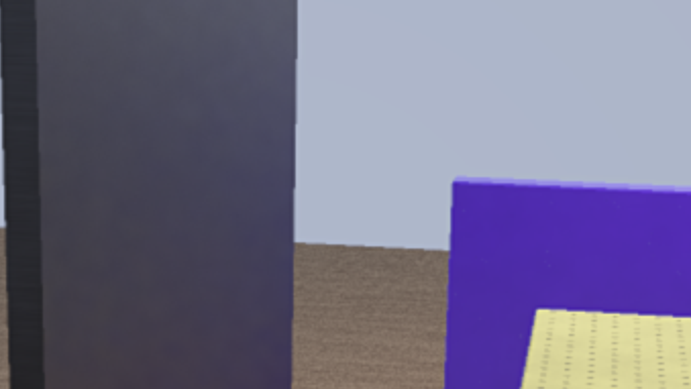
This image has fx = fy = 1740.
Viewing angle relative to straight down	80 deg
